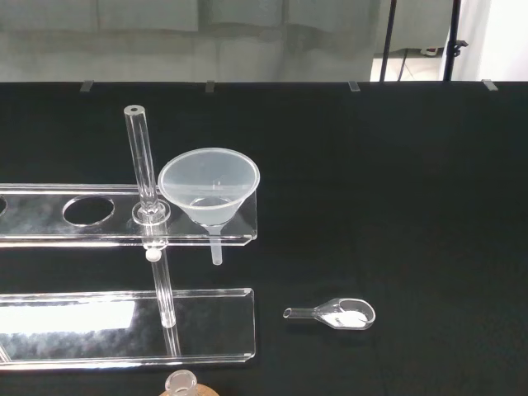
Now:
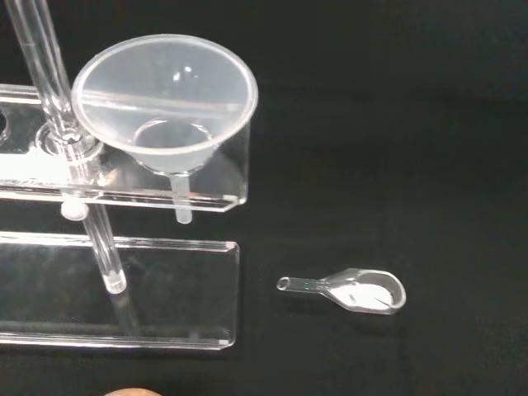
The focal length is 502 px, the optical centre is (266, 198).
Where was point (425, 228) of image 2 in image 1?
[388, 271]
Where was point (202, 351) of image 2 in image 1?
[232, 363]
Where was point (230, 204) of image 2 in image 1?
[248, 240]
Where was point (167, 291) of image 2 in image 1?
[204, 324]
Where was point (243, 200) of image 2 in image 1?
[255, 237]
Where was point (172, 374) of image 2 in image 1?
[213, 378]
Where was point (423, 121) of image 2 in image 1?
[383, 197]
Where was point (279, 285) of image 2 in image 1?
[284, 314]
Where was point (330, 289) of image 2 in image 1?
[321, 315]
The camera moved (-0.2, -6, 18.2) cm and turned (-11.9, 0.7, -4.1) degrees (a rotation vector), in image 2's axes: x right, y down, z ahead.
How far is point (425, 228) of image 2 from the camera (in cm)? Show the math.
Match in image 1: (388, 271)
Lens distortion: small
With the camera's turn undone = (388, 271) rotated by (11.9, -0.7, 4.1) degrees = (379, 174)
Disparity in y = 174 - 228 = -54 px
Pixels from centre = 174 - 198 = -24 px
Depth = (focal length * move down - pixels from centre * move ahead) / disparity = (502 * (-6) - (-24) * 18.2) / (-54) = (-3012 - (-436.8)) / (-54) = -2575.2 / (-54) = 47.7 cm
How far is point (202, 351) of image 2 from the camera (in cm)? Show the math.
Match in image 1: (232, 363)
Lens distortion: small
With the camera's turn undone = (232, 363) rotated by (11.9, -0.7, 4.1) degrees = (220, 251)
Disparity in y = 251 - 351 = -100 px
Pixels from centre = 251 - 198 = 53 px
Depth = (focal length * move down - pixels from centre * move ahead) / disparity = (502 * (-6) - 53 * 18.2) / (-100) = (-3012 - 964.6) / (-100) = -3976.6 / (-100) = 39.8 cm
